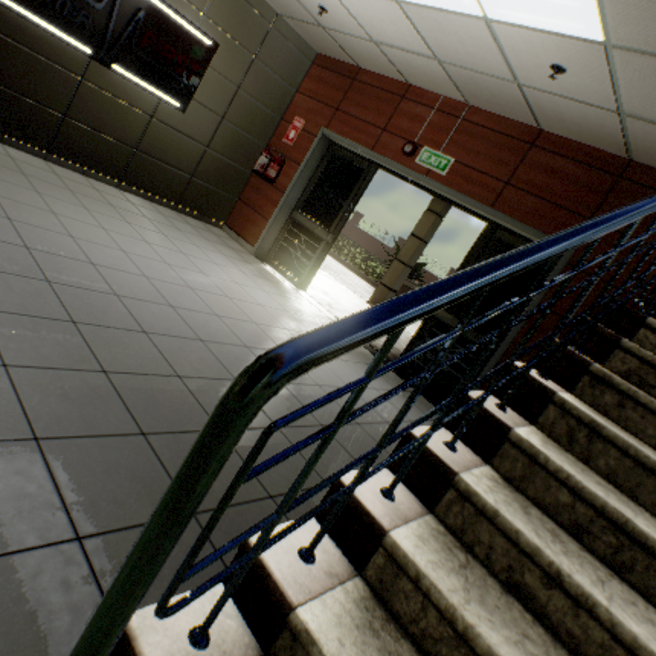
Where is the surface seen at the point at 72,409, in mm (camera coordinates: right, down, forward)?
(-1180, 366, 2259)

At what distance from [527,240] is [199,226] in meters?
4.73

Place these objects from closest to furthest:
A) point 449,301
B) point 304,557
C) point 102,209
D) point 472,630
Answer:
point 449,301 < point 472,630 < point 304,557 < point 102,209

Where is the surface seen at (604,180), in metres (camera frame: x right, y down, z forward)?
(2.86, -1.54, 5.01)

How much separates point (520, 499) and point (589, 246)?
90 cm

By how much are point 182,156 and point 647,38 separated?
5.89 m

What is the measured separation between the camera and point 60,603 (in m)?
1.51

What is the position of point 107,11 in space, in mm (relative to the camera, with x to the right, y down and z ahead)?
(-2572, -3698, 5343)

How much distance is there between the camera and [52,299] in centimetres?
302

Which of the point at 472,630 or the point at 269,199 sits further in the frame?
the point at 269,199

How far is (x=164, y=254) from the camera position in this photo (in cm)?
517

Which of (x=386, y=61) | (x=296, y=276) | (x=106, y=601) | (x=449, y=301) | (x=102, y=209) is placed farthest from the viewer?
(x=296, y=276)

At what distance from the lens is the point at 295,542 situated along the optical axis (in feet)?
4.85

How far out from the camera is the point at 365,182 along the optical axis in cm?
702

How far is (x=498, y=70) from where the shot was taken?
459cm

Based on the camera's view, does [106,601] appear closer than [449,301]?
Yes

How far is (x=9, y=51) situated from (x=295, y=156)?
12.8ft

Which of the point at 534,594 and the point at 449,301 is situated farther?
the point at 534,594

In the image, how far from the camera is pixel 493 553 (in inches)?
62.6

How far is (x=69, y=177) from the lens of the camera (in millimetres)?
5790

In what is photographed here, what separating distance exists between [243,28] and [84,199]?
339 centimetres

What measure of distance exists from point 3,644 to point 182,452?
3.73ft

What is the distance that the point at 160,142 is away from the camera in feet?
22.1
